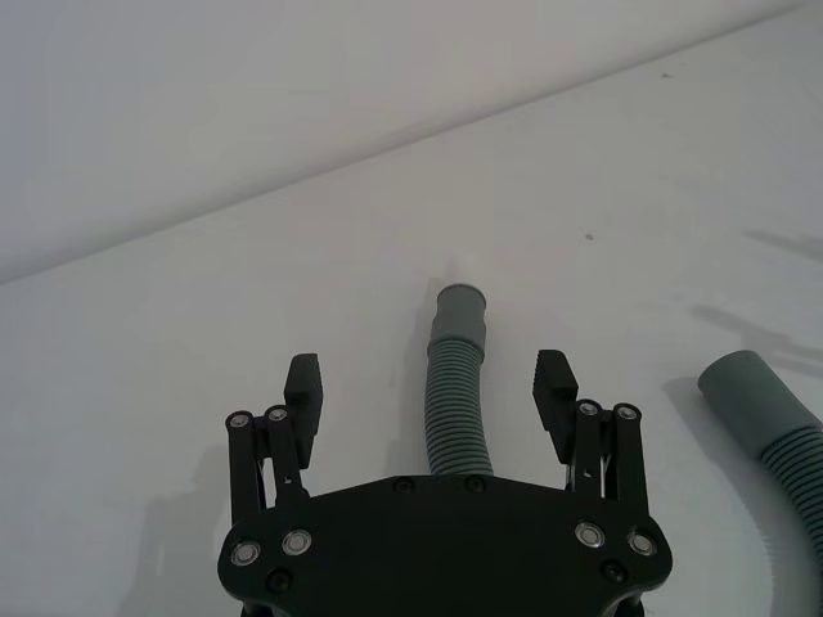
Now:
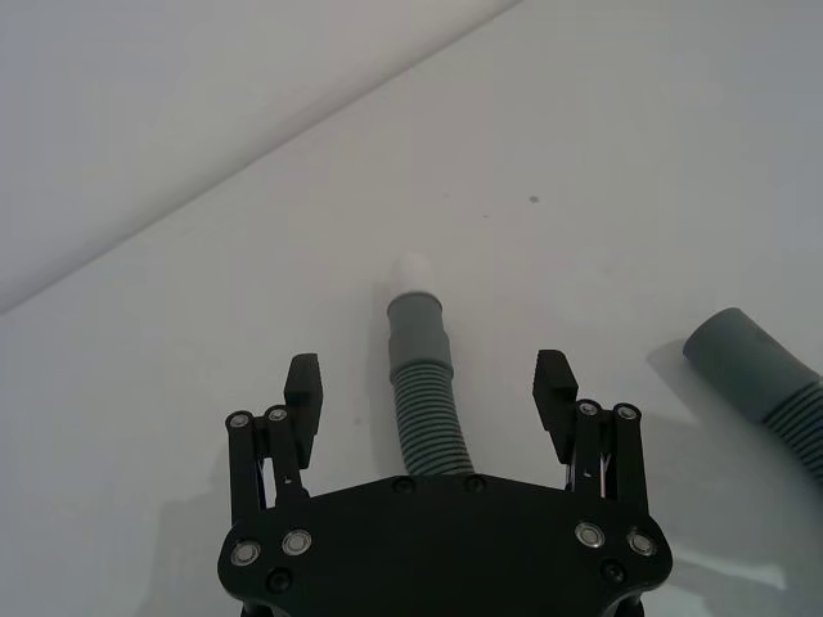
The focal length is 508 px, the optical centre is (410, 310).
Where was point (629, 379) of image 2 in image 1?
[642, 402]
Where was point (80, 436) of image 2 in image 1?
[162, 351]
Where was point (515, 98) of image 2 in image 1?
[591, 152]
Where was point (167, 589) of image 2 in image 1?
[204, 480]
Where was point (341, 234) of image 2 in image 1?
[411, 237]
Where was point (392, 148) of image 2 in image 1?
[471, 176]
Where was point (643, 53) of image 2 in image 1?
[722, 132]
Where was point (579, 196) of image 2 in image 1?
[632, 242]
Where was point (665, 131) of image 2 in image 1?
[727, 201]
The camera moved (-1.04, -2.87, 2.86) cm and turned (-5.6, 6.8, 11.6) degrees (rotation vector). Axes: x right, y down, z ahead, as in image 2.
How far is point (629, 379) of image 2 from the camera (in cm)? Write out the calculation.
Match in image 1: (642, 402)
Lens distortion: small
With the camera's turn undone = (642, 402) rotated by (5.6, -6.8, -11.6) degrees = (579, 309)
Disparity in y = 309 - 379 = -70 px
Pixels from centre = 309 - 310 = -1 px
Depth = (focal length · move down - pixels from centre · move ahead) / disparity = (508 · (-2.87) - (-1) · 2.86) / (-70) = (-1457.96 - (-2.86)) / (-70) = -1455.1 / (-70) = 20.8 cm
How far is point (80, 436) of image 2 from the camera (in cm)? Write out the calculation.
Match in image 1: (162, 351)
Lens distortion: small
With the camera's turn undone = (162, 351) rotated by (5.6, -6.8, -11.6) degrees = (95, 361)
Disparity in y = 361 - 436 = -75 px
Pixels from centre = 361 - 310 = 51 px
Depth = (focal length · move down - pixels from centre · move ahead) / disparity = (508 · (-2.87) - 51 · 2.86) / (-75) = (-1457.96 - 145.86) / (-75) = -1603.82 / (-75) = 21.4 cm
